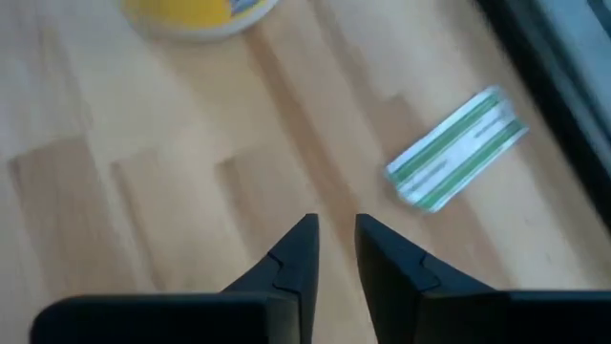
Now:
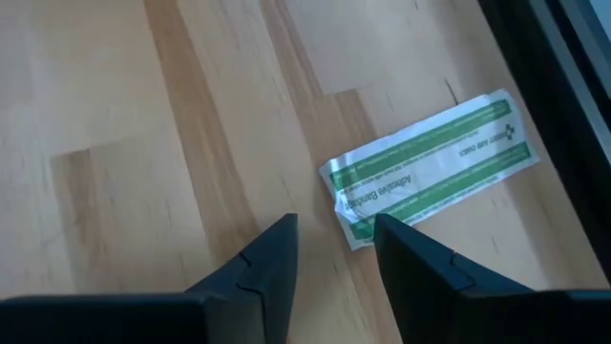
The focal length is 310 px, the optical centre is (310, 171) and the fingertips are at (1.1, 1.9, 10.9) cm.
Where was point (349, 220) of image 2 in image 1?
[414, 200]
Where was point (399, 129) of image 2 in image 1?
[435, 126]
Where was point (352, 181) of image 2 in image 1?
[411, 171]
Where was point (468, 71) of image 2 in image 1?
[476, 68]
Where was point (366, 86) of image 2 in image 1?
[407, 89]
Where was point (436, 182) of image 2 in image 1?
[464, 160]
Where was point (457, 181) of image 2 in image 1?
[477, 156]
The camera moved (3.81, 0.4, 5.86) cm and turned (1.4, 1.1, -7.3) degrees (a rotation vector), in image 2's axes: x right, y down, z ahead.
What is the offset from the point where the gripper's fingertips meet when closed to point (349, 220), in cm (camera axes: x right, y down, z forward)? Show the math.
Same point in image 1: (414, 200)
Lens distortion: small
With the camera's turn undone = (414, 200) rotated by (-1.4, -1.1, 7.3) degrees = (403, 220)
Parallax in x = 403 − 349 = 54 px
Pixels from centre = 403 − 310 = 93 px
Depth = (focal length × move right − pixels from centre × move ahead) ÷ parallax = (310 × 3.81 − 93 × 5.86) ÷ 54 = (1181.1 − 544.98) ÷ 54 = 636.12 ÷ 54 = 11.8 cm
Right of the camera = (x − centre x) × depth ÷ focal length = (349 − 310) × 11.8 ÷ 310 = 1.5 cm
Down from the camera = (y − centre y) × depth ÷ focal length = (220 − 171) × 11.8 ÷ 310 = 1.9 cm
Offset = (right, down, depth) − fingertips = (1.5, 1.9, 11.8) − (1.1, 1.9, 10.9) = (0.4, 0.0, 0.9) cm
Is that point where the fingertips would close? maybe
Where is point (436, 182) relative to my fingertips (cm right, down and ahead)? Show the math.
Same point in image 1: (464, 160)
Lens distortion: small, but there's too little parallax to triangulate reliably
Depth by eye ≈ 11.6 cm
Right of the camera = (x − centre x) × depth ÷ focal length = (436 − 310) × 11.6 ÷ 310 = 4.7 cm
Down from the camera = (y − centre y) × depth ÷ focal length = (182 − 171) × 11.6 ÷ 310 = 0.4 cm
Offset = (right, down, depth) − fingertips = (4.7, 0.4, 11.6) − (1.1, 1.9, 10.9) = (3.6, -1.5, 0.7) cm
Is that point where the fingertips would close? maybe
